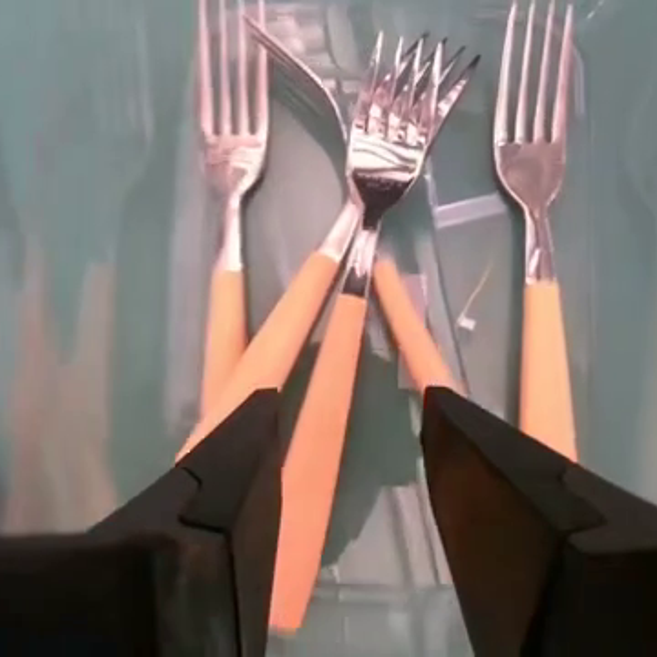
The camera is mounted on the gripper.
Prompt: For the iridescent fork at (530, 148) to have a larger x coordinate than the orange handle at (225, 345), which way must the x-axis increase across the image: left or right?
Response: Right

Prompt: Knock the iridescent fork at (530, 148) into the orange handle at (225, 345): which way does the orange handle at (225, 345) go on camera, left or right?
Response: Left

